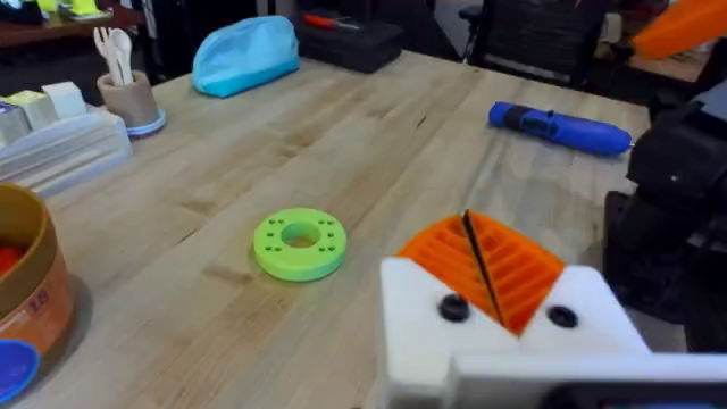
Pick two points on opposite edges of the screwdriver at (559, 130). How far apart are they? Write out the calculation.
Actual span ≈ 4.2 cm
Endpoints: (557, 142), (563, 115)
Apparent span = √((563 − 557)² + (142 − 115)²) = 28 px
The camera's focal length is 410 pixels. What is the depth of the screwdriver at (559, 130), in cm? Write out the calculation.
Depth = focal length × actual span ÷ apparent span = 410 × 4.2 ÷ 28 = 61.5 cm
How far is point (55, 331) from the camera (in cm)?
27.8
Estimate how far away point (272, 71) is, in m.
0.729
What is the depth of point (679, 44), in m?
0.244
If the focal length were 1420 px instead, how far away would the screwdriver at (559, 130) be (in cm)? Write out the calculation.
Depth = focal length × actual span ÷ apparent span = 1420 × 4.2 ÷ 28 = 213.0 cm
